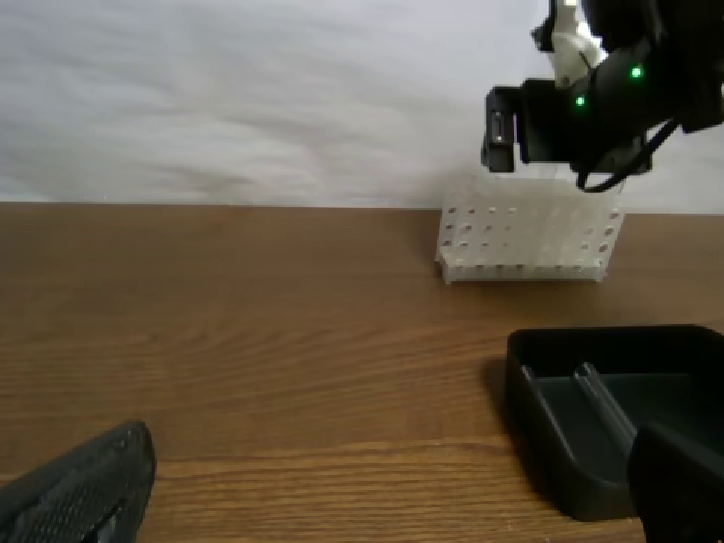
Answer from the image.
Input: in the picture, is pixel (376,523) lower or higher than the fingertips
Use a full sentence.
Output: Pixel (376,523) is lower in the picture.
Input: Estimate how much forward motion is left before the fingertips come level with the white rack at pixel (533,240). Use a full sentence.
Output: Moving straight along its axis, the tool tip reaches the level of the white rack at pixel (533,240) after 38.7 centimeters.
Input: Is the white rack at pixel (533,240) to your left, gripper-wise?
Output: No.
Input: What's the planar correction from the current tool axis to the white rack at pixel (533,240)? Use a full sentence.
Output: To line the gripper up with the white rack at pixel (533,240) in its own frame, it should move 13.4 centimeters to the right and 11.4 centimeters down.
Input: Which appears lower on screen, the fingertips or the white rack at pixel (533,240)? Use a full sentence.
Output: The fingertips are lower in the picture.
